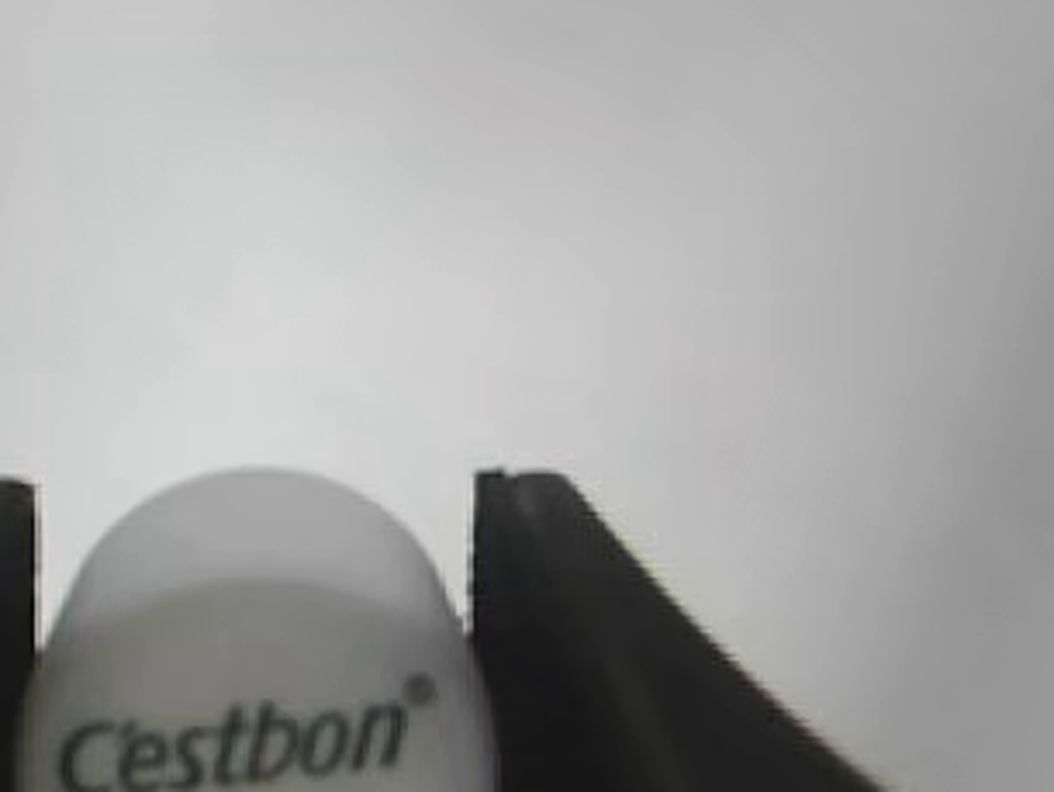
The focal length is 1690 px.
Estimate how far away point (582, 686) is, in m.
0.089
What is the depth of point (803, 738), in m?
0.085
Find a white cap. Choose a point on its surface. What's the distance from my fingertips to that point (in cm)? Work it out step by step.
Where the fingertips would meet: pixel (261, 604), depth: about 12.1 cm
White cap: pixel (260, 790), depth: about 10.2 cm
Forward = object depth - fingertip depth = 10.2 - 12.1 = -1.9 cm
Right of the fingertips: about 0.0 cm
Down from the fingertips: about 0.7 cm
Total distance = sqrt(forward^2 + right^2 + down^2) = sqrt((-1.9)^2 + 0.0^2 + 0.7^2) = 2.0 cm
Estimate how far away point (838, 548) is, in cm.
28.1
